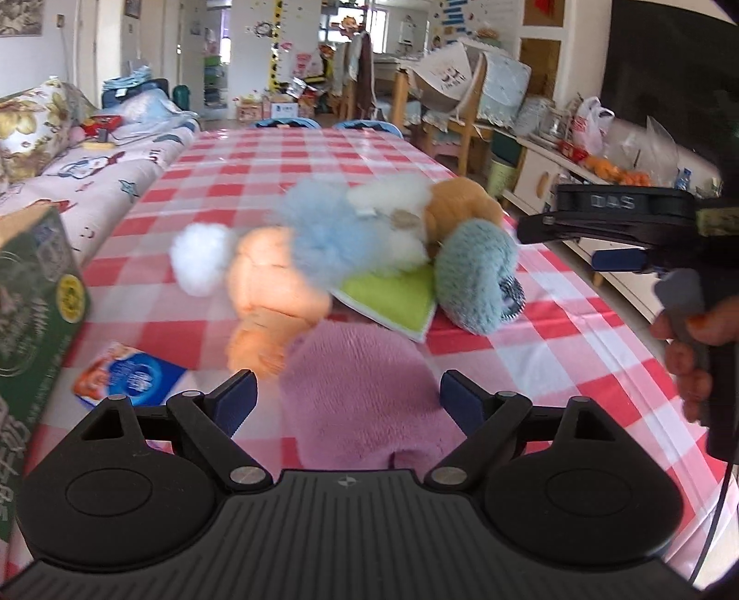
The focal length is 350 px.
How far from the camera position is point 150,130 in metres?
1.178

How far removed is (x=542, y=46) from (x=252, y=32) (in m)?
3.020

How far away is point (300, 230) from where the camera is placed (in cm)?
21.2

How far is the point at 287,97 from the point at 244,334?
386.8 cm

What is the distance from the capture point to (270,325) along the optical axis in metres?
0.186

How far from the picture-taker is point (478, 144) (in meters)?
2.053

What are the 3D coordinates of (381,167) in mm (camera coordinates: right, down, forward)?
(54, -222, 582)

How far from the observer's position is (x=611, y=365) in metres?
0.222

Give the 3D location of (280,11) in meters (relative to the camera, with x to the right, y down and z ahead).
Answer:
(-0.775, -3.092, 2.767)

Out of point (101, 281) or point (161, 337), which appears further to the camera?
point (101, 281)

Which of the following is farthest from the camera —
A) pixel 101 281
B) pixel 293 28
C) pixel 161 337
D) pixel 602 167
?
pixel 293 28

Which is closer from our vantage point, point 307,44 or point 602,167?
point 602,167

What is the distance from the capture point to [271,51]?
9.957 feet

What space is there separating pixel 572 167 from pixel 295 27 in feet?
11.088

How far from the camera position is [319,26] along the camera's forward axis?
117.61 inches

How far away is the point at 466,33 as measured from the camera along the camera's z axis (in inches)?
78.02

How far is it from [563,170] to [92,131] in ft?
6.899

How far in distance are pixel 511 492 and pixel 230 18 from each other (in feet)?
13.924

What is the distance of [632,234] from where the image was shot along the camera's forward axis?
0.119 metres

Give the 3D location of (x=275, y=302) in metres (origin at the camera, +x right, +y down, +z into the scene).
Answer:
(-0.043, 0.005, 0.192)

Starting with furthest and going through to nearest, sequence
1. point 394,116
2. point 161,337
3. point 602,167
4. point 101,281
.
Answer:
1. point 394,116
2. point 602,167
3. point 101,281
4. point 161,337

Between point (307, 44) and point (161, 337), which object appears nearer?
point (161, 337)

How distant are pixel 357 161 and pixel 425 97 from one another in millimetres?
1573
